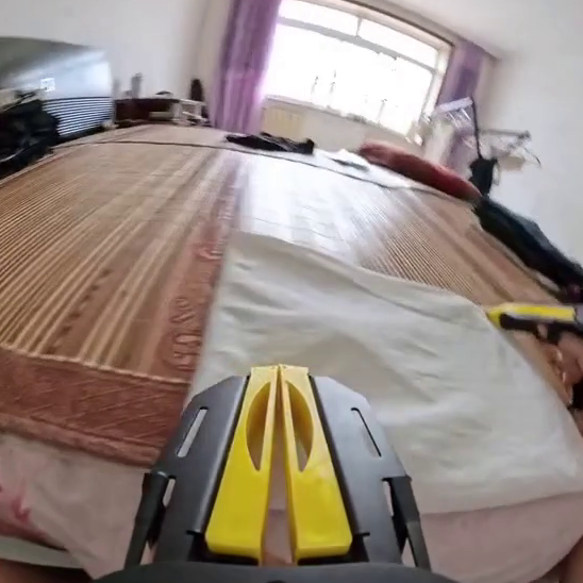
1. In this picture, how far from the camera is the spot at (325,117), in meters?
Approximately 4.197 meters.
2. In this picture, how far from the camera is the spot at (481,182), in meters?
Approximately 2.809 meters.
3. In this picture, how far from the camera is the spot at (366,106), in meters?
Approximately 4.118 meters.
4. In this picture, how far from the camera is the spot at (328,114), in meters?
Approximately 4.179 meters.
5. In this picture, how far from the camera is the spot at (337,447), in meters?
Approximately 0.079 meters.
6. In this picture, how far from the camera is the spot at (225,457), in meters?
Approximately 0.074 meters.
